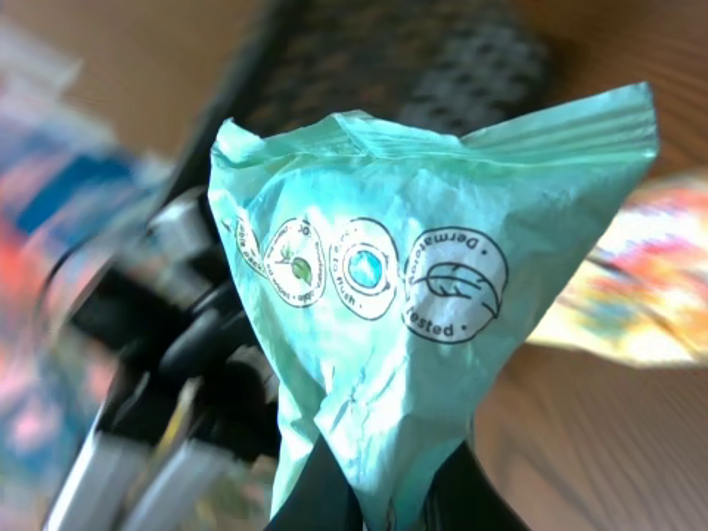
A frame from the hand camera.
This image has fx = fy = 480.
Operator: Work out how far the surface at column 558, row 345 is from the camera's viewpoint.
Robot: 13.5 inches.
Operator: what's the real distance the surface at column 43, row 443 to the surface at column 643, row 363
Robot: 55.0 inches.
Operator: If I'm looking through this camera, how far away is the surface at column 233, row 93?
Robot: 15.6 inches.
